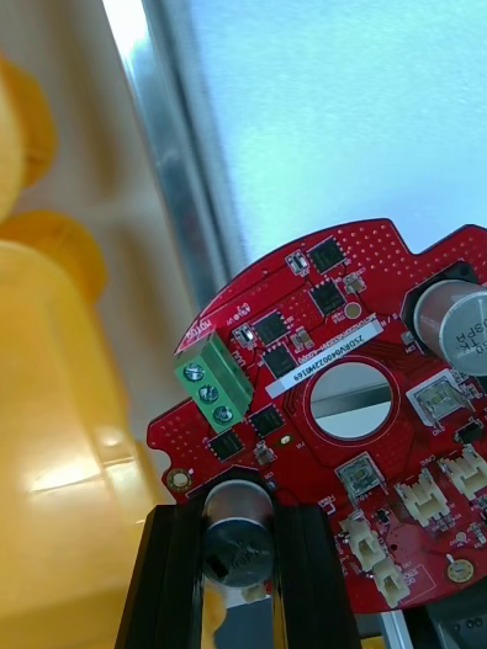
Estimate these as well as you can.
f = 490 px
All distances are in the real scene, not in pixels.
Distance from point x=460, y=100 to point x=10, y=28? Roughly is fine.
182 mm

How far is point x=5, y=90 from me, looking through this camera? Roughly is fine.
174 mm

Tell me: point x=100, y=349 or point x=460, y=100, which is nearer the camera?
Point x=100, y=349

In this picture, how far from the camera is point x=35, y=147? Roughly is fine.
179 mm

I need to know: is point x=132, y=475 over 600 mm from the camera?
No

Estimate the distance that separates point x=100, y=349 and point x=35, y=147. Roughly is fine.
83 mm

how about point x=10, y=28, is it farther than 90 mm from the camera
Yes

